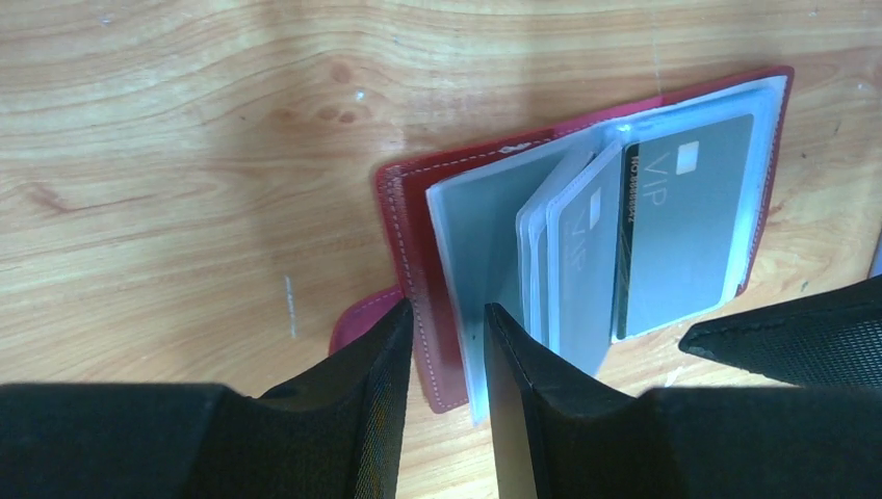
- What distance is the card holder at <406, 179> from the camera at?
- About 13.5 cm.
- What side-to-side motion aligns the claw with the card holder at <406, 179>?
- 1.3 cm to the left.
